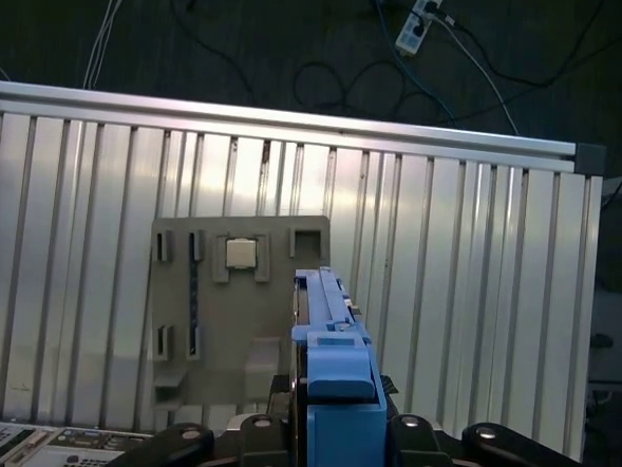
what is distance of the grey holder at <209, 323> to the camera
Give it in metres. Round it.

0.48 m.

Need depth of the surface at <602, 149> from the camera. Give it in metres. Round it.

About 0.52 m.

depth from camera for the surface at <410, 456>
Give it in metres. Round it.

About 0.10 m from the camera.

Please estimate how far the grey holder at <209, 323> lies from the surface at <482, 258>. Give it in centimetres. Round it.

Best guess: 34 cm.

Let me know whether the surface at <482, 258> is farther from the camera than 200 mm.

yes

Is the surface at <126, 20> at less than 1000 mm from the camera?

no

